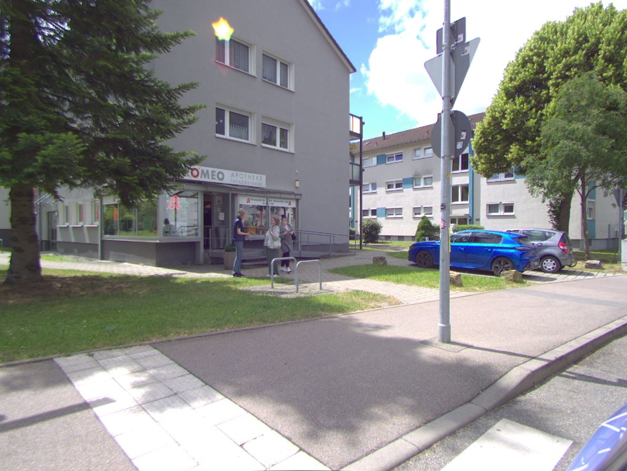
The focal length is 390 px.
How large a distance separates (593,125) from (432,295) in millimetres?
13550

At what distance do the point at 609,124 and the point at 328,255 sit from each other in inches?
535

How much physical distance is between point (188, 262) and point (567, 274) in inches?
520

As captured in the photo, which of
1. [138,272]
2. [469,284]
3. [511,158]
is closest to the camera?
[469,284]

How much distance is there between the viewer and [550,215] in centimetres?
2827

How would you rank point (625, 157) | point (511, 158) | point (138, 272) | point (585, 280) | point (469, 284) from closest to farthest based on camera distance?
point (469, 284) < point (138, 272) < point (585, 280) < point (625, 157) < point (511, 158)

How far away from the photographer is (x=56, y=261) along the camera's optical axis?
566 inches

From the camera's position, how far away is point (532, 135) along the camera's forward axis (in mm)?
22047

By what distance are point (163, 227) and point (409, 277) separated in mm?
8112

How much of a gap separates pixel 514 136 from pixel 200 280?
74.7ft

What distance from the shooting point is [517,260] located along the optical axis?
12328 mm

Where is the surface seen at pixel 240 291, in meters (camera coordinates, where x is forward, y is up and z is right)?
(8.00, -1.11, -1.52)

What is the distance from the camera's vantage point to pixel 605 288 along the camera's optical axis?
10.4 meters

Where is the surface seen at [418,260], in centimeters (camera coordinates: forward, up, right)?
(1449, -88, 387)

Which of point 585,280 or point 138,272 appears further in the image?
point 585,280

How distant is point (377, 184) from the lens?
1591 inches

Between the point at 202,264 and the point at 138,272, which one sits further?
the point at 202,264

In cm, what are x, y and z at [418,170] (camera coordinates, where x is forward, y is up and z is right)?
(3660, 580, 977)

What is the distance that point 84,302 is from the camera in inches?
255

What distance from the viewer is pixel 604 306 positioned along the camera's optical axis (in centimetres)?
766

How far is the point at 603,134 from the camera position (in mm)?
16970

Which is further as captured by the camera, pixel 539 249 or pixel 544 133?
pixel 544 133

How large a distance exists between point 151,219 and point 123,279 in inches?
237
